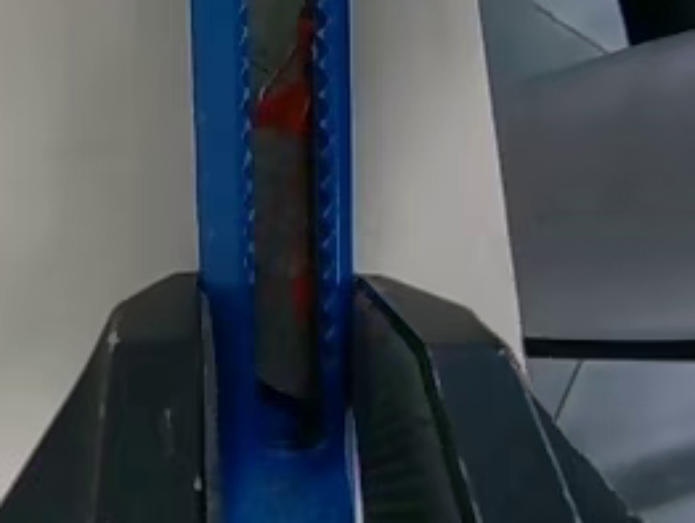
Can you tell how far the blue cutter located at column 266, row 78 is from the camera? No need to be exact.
roughly 9 cm
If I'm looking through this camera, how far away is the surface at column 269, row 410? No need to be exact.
roughly 9 cm
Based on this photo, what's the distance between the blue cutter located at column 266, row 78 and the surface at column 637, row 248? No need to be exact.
roughly 25 cm
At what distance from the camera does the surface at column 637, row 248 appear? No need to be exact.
roughly 32 cm
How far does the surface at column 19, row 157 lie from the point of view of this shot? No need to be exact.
roughly 10 cm
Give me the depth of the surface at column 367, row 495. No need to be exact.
roughly 9 cm
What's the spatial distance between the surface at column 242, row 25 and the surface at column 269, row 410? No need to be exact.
roughly 3 cm
